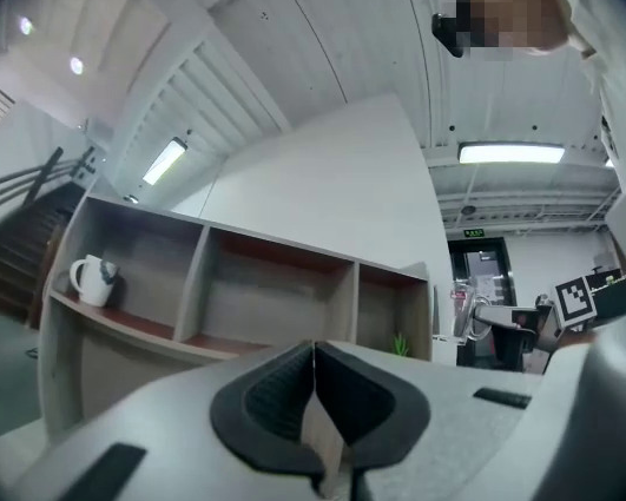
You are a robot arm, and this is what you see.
Question: What's the as-the-crow-flies distance from the shelf at (234, 267) to pixel (337, 267), in centimetres? Roughly is fine.
Answer: 25 centimeters

Question: I'd like the distance from the camera to pixel (337, 267). Use centimetres. Roughly is fine.
Answer: 43 centimeters

Question: How far into the scene is the shelf at (234, 267), counting from the camera, in centimetres? Roughly is fine.
Answer: 41 centimeters

Question: which of pixel (243, 250) and pixel (313, 119) does the camera see from farther away
Answer: Pixel (313, 119)

Question: Is it the case that pixel (301, 92) is closer to the camera than pixel (213, 334)? Answer yes or no.
Answer: No

